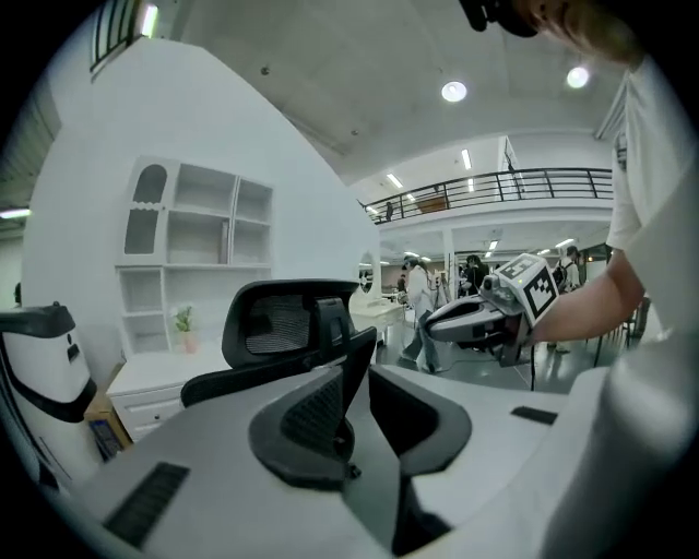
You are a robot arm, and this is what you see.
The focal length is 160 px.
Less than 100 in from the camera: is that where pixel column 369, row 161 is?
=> no
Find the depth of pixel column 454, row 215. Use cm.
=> I'd estimate 359.9 cm.
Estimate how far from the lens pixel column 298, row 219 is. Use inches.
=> Estimated at 56.4 in.
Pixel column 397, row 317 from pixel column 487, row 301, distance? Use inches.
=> Best guess: 87.1 in.
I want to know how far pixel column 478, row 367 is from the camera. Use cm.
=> It's about 175.7 cm away.
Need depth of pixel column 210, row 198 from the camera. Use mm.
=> I'd say 871 mm.
